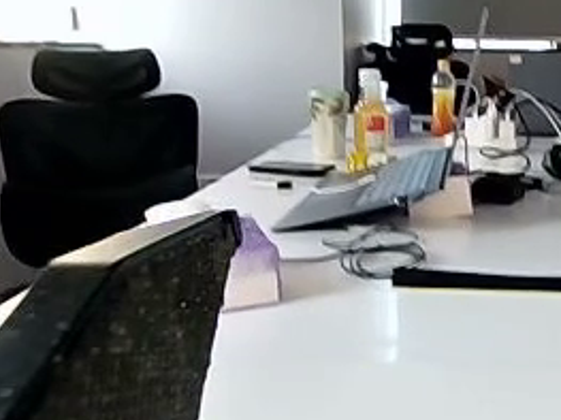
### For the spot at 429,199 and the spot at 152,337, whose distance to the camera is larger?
spot at 429,199

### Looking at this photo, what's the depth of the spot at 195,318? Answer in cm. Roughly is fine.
9

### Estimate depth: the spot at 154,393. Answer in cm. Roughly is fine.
8

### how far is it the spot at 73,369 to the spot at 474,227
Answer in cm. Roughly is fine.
82

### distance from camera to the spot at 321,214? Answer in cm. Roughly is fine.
86

